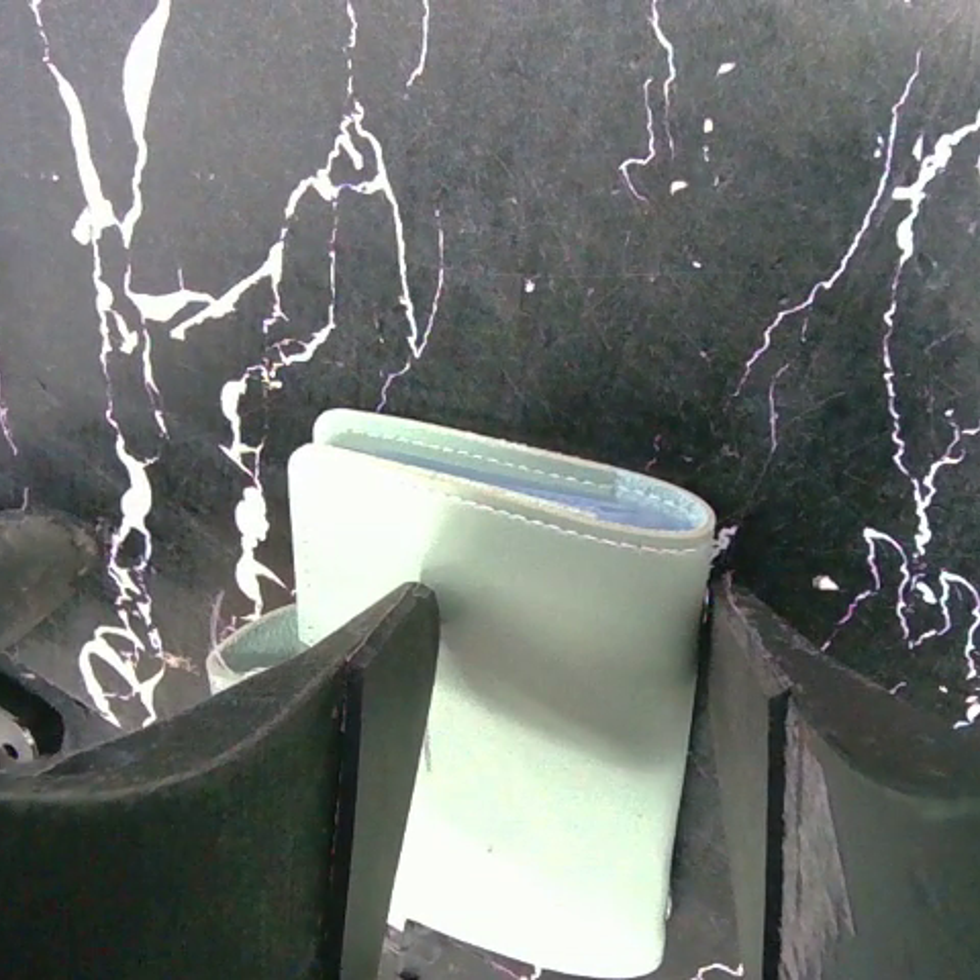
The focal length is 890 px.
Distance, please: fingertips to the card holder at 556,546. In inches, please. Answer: It's 0.6 inches.
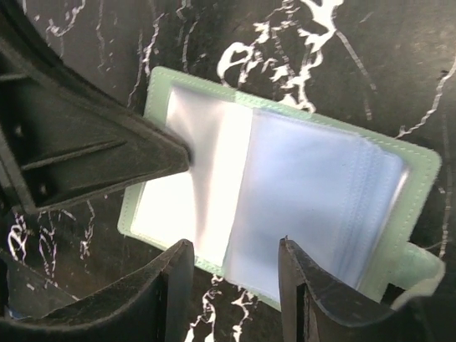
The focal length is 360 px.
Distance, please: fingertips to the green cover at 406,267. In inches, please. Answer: It's 3.0 inches.
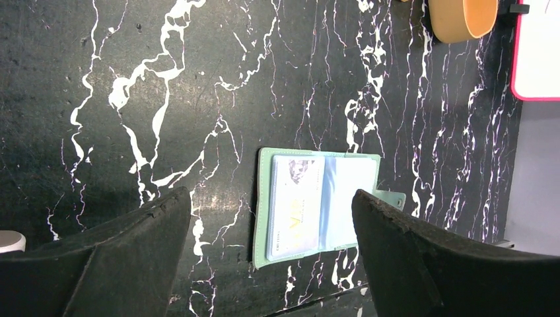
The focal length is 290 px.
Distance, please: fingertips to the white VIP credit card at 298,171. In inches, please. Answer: It's 4.4 inches.
